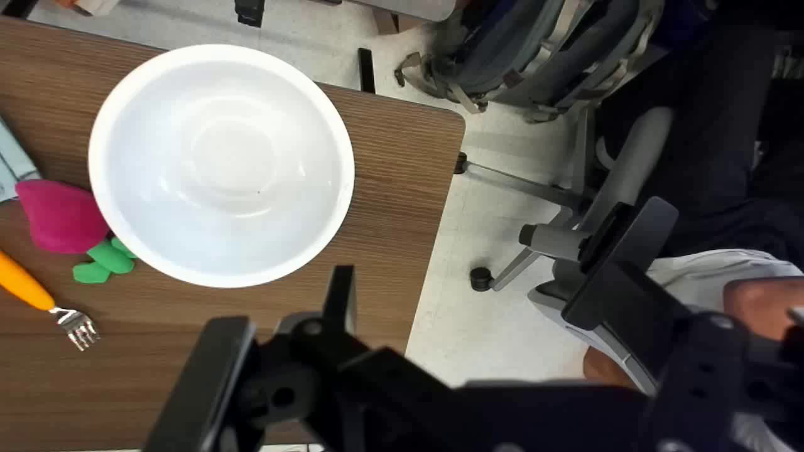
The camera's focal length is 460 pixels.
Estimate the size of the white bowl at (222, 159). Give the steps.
Physical size ≈ 20.1 cm
Edges: (221, 45), (221, 287)
Size in pixels = 287 − 45 = 242 px
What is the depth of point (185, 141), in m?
0.421
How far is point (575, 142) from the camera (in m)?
1.309
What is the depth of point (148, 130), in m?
0.383
